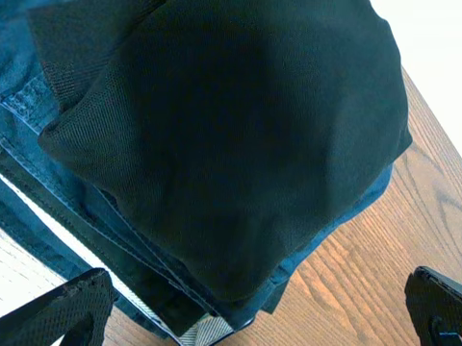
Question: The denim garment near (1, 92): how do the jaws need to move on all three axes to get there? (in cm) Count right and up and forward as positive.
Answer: -11.2, 4.5, 6.4

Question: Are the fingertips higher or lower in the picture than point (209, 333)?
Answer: higher

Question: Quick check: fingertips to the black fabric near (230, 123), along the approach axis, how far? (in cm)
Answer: 8.8

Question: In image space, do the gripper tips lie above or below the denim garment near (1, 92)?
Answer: below

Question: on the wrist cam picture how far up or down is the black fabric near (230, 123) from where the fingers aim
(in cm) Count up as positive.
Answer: 2.4

